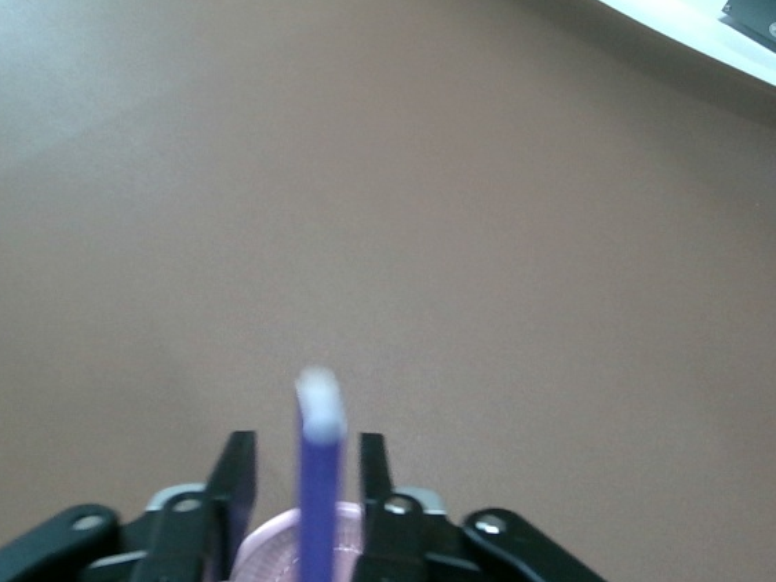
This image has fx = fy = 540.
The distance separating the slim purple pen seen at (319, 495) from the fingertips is 1.9 centimeters.
